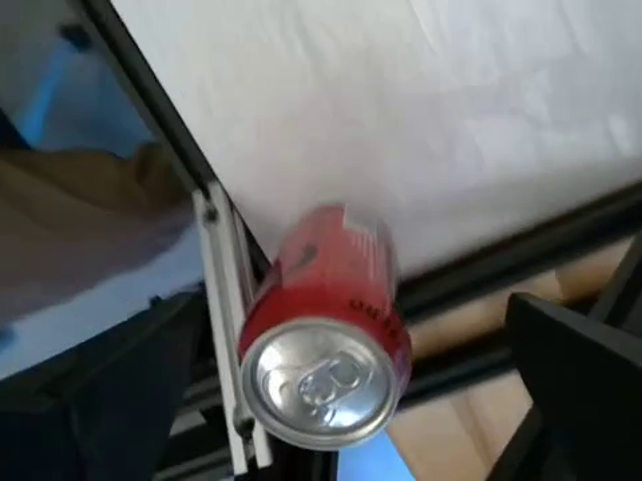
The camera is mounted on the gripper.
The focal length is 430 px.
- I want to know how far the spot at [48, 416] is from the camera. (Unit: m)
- Maybe 0.051 metres.
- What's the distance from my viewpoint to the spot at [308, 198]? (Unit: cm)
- Approximately 25.5 centimetres.
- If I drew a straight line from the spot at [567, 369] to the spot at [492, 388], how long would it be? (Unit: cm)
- The distance is about 20.2 centimetres.
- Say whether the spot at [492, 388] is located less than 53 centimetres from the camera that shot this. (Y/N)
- Y
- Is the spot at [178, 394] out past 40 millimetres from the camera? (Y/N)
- Y
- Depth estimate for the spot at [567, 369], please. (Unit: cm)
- About 8.4 centimetres from the camera.
